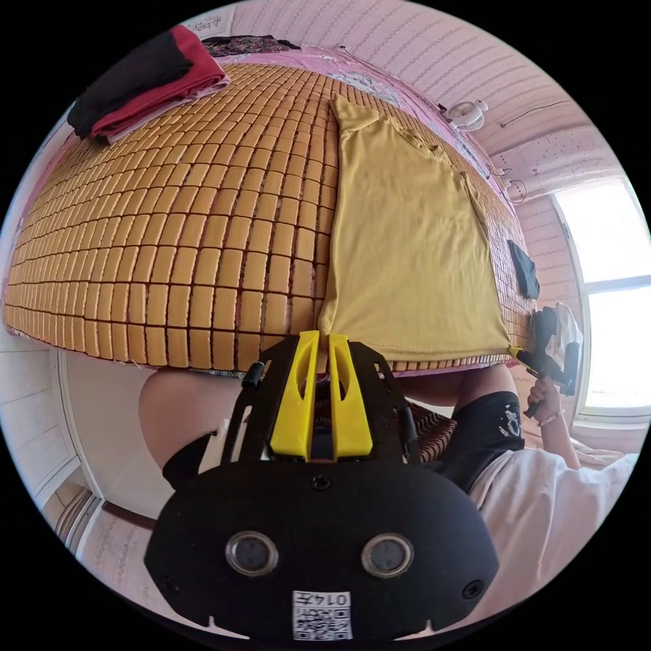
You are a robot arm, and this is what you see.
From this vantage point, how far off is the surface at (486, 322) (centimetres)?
About 33.6 cm.
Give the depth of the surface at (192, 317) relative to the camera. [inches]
Roughly 5.8 in.
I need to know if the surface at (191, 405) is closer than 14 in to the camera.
Yes.
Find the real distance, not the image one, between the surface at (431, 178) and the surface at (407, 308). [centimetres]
roughly 34.3 cm
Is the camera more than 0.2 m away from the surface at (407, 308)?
Yes.
